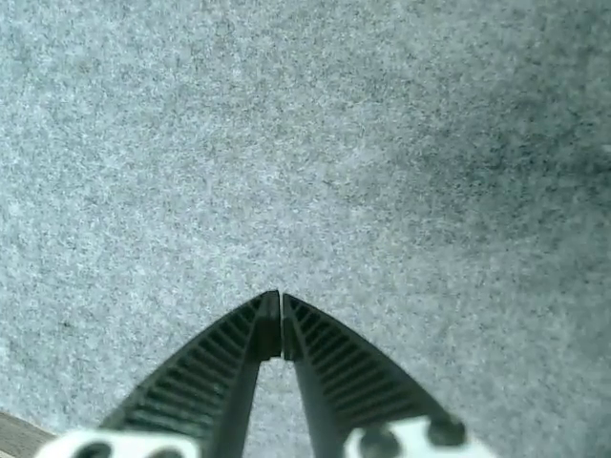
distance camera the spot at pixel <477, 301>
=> Approximately 212 mm.
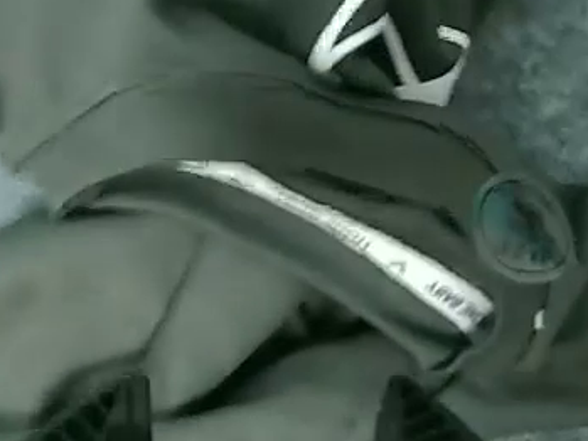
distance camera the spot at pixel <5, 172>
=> Approximately 220 mm.
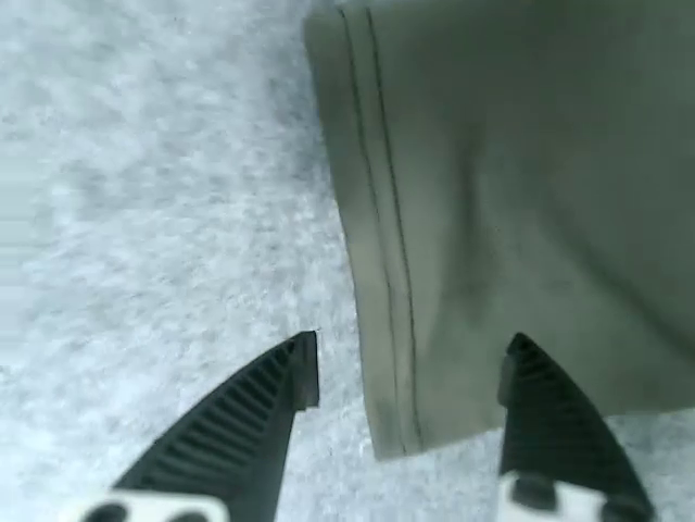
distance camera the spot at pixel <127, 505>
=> Approximately 73 mm.
